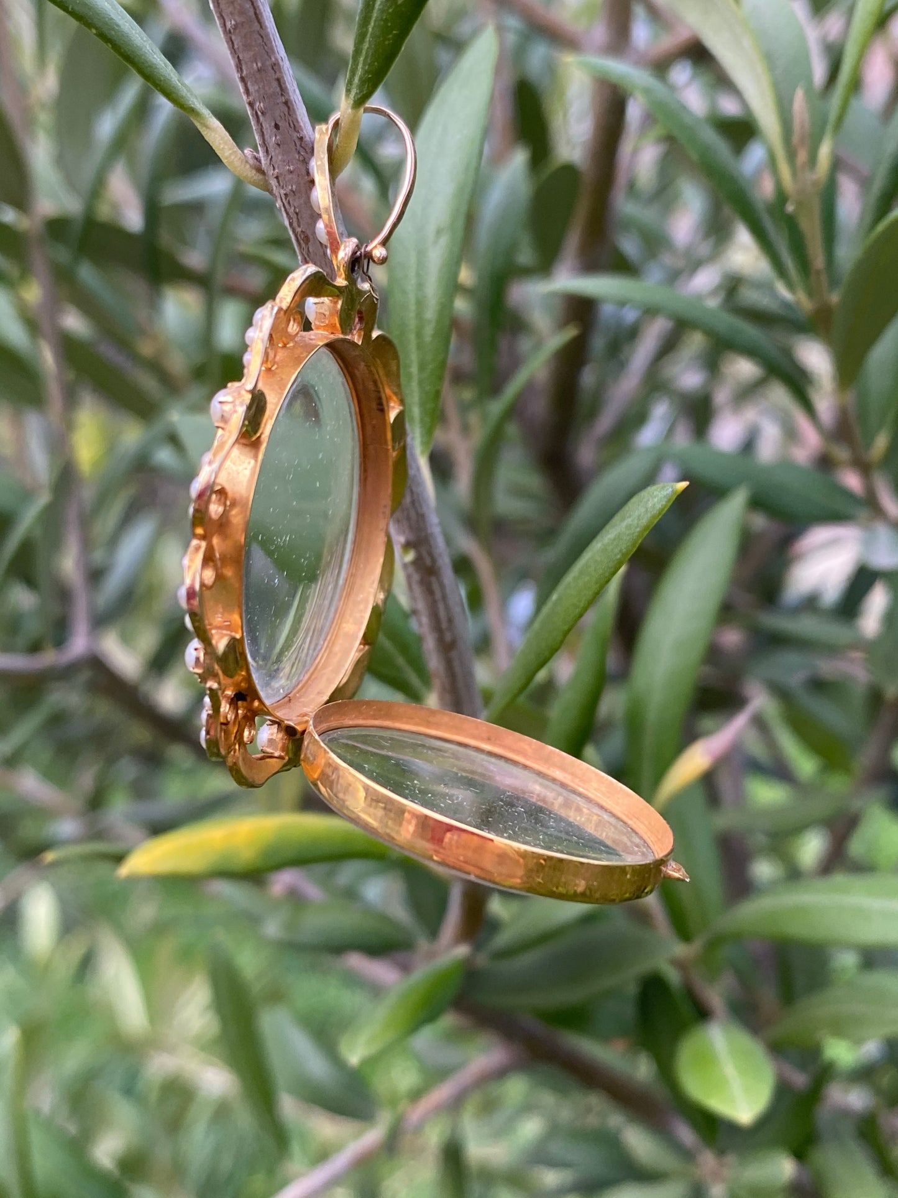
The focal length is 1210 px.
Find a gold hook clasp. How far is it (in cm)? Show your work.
Pixel: (333, 209)
Endpoints: (342, 275), (369, 104)
Apparent span = √((369 − 342)² + (275 − 104)²) = 173 px
Actual span ≈ 1.1 cm
Depth = focal length × actual span / apparent span = 1210 × 1.1 / 173 = 7.7 cm
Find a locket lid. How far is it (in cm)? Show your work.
Pixel: (488, 801)
Endpoints: (304, 736), (682, 872)
Apparent span = √((682 − 304)² + (872 − 736)²) = 402 px
Actual span ≈ 2.7 cm
Depth = focal length × actual span / apparent span = 1210 × 2.7 / 402 = 8.1 cm
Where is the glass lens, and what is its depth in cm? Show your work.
Pixel: (301, 527)
Endpoints: (272, 702), (327, 352)
Apparent span = √((327 − 272)² + (702 − 352)²) = 354 px
Actual span ≈ 2.5 cm
Depth = focal length × actual span / apparent span = 1210 × 2.5 / 354 = 8.5 cm
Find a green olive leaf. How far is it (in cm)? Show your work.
Pixel: (439, 230)
Endpoints: (421, 449), (485, 29)
Apparent span = √((485 − 421)² + (449 − 29)²) = 425 px
Actual span ≈ 3.3 cm
Depth = focal length × actual span / apparent span = 1210 × 3.3 / 425 = 9.4 cm
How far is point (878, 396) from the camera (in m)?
0.122
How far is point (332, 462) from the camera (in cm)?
8.6
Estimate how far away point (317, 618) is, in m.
0.089
